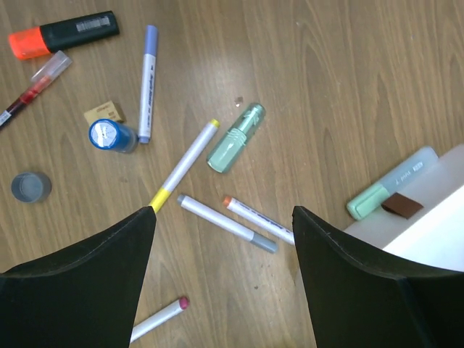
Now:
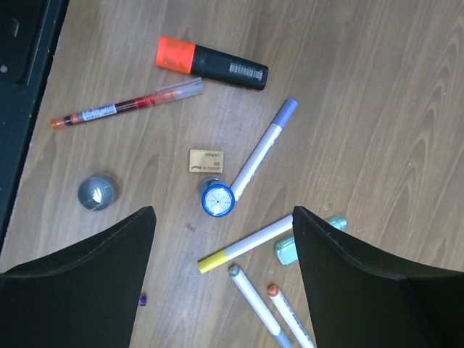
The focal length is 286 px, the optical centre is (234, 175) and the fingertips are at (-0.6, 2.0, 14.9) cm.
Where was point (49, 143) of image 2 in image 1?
out of view
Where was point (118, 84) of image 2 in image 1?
[3, 93]
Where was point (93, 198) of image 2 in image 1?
[30, 192]
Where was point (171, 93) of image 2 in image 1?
[45, 77]
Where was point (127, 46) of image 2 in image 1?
out of view
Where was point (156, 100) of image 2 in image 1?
[37, 88]
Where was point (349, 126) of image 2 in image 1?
[217, 21]
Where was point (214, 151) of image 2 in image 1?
[104, 104]
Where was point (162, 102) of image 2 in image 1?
[43, 88]
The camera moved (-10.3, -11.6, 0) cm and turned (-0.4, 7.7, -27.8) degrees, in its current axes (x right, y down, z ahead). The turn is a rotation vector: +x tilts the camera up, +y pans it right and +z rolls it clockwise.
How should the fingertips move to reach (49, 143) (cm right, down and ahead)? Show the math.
Same point in image 1: out of view, so can't triangulate
Depth by eye ≈ 26.2 cm
Right of the camera ≈ -17.1 cm
Down from the camera ≈ -2.9 cm
Offset = (right, down, depth) - fingertips = (-17.1, -2.9, 26.2) - (-0.6, 2.0, 14.9) = (-16.5, -4.9, 11.3) cm
Is that point where the fingertips would close? no
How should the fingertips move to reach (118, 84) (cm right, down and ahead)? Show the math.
Same point in image 1: (3, 93)
Lens distortion: small
Without the rotation = (3, 93) rotated by (0.4, -7.7, 27.8) degrees = (9, -39)
Shift in y = -39 - 84 = -123 px
Pixels from centre = -39 - 175 = -214 px
Depth = (focal length · move down - pixels from centre · move ahead) / shift = (286 · (-11.6) - (-214) · 0) / (-123) = (-3317.6 - 0) / (-123) = -3317.6 / (-123) = 27.0 cm
Right of the camera = (x - centre x) · depth / focal length = (118 - 234) · 27.0 / 286 = -11.0 cm
Down from the camera = (y - centre y) · depth / focal length = (84 - 175) · 27.0 / 286 = -8.6 cm
Offset = (right, down, depth) - fingertips = (-11.0, -8.6, 27.0) - (-0.6, 2.0, 14.9) = (-10.4, -10.6, 12.1) cm
Is that point where the fingertips would close? no
